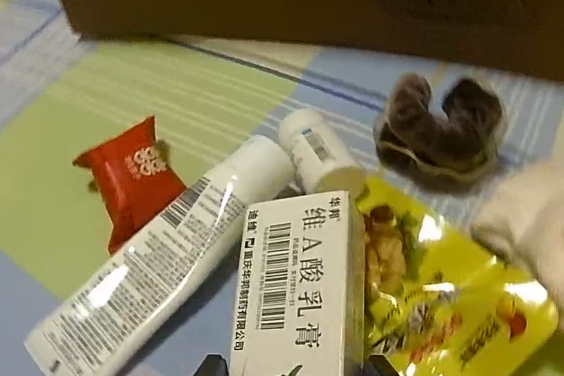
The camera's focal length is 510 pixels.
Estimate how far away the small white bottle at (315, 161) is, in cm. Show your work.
Real span ≈ 2.5 cm
Opposite edges: (297, 176), (343, 141)
Apparent span = sqrt((343 - 297)^2 + (176 - 141)^2) = 58 px
Distance from the camera = focal length * real span / apparent span = 510 * 2.5 / 58 = 22.0 cm
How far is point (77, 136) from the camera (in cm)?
26.8
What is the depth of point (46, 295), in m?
0.213
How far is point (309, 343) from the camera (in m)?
0.134
